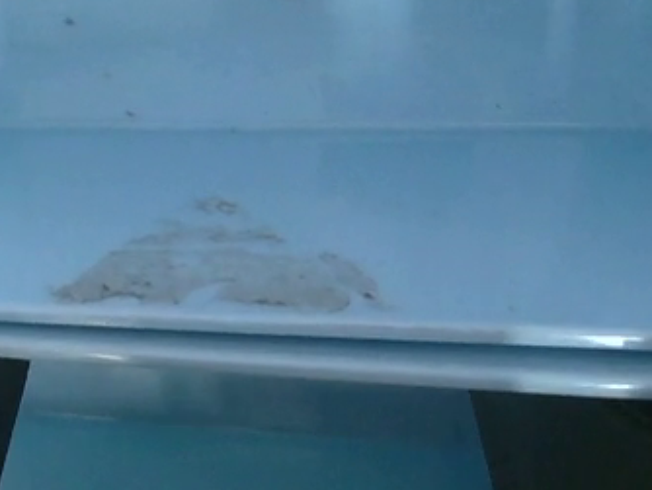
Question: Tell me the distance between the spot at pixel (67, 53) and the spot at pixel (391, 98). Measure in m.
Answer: about 0.066 m

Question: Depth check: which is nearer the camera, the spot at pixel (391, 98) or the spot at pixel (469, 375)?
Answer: the spot at pixel (469, 375)

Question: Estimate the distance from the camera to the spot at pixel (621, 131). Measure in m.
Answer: about 0.146 m

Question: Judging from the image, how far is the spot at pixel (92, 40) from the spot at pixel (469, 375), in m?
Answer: about 0.107 m

